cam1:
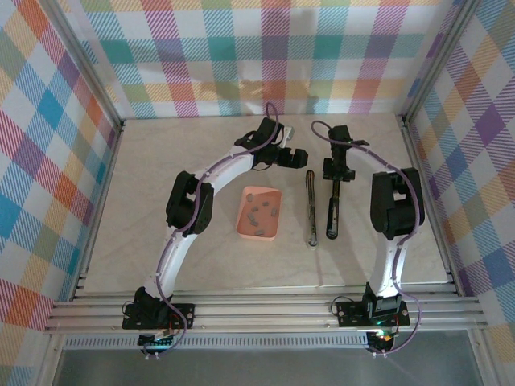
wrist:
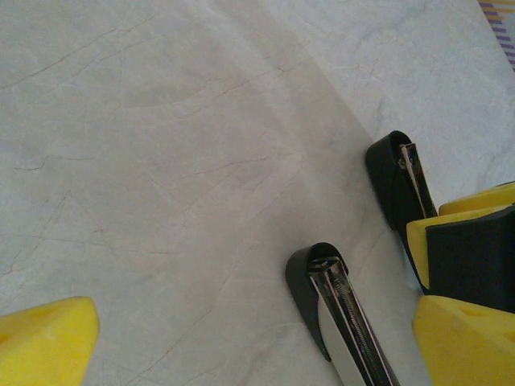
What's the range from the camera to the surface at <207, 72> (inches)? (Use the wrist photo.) 7.6 inches.
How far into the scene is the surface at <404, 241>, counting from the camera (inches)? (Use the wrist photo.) 8.4 inches.
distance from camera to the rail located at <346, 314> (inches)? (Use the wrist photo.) 6.5 inches.
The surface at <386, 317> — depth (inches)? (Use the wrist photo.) 8.3 inches.
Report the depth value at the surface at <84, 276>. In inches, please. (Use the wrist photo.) 5.6 inches.
